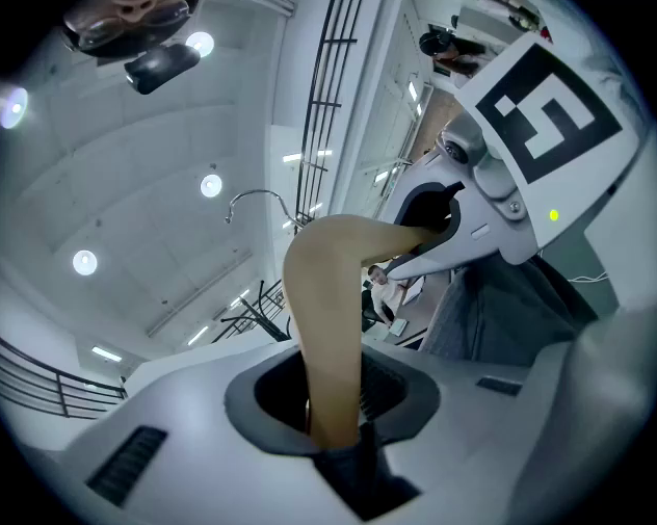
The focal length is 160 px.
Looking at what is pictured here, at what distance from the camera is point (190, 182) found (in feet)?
9.359

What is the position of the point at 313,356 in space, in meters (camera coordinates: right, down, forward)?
(-0.008, 0.050, 0.075)

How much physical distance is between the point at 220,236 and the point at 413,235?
5.371 metres

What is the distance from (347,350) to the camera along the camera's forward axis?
78 millimetres

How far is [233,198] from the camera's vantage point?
395.7 centimetres

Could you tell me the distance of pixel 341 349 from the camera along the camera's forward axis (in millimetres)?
78

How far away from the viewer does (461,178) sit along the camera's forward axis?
0.084 meters

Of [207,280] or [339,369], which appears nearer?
[339,369]

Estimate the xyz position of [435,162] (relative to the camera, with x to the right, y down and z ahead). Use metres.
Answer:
(0.085, -0.079, 0.098)

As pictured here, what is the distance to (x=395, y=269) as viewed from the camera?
144 mm

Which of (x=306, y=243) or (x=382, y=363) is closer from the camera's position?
(x=382, y=363)

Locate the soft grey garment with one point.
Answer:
(504,310)

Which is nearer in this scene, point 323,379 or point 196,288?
point 323,379

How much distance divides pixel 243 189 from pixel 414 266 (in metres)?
5.212

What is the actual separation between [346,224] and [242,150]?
5197mm

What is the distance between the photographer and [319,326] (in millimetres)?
82

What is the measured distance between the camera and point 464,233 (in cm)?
9.0

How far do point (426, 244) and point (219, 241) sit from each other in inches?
214.15
